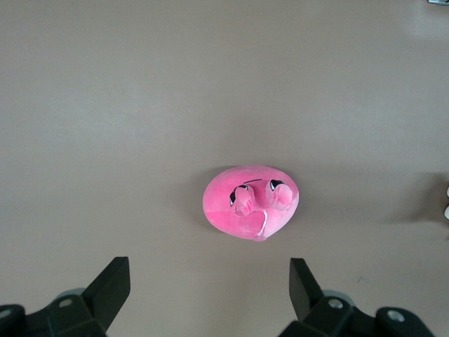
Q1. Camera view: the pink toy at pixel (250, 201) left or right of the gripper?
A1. right

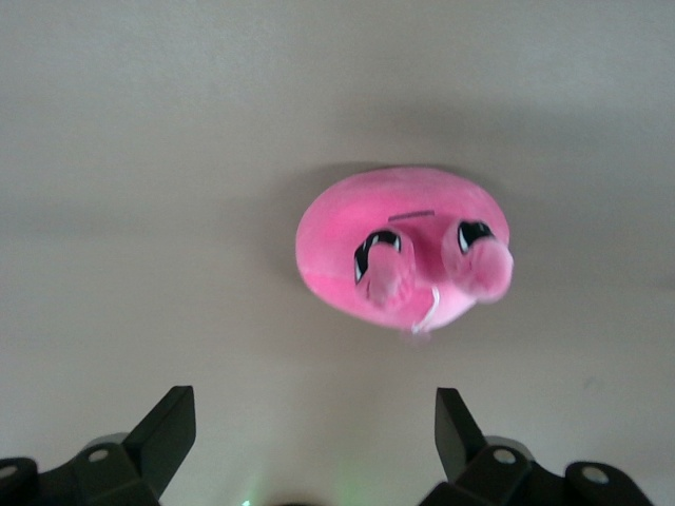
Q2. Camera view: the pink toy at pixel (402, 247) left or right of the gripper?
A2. right

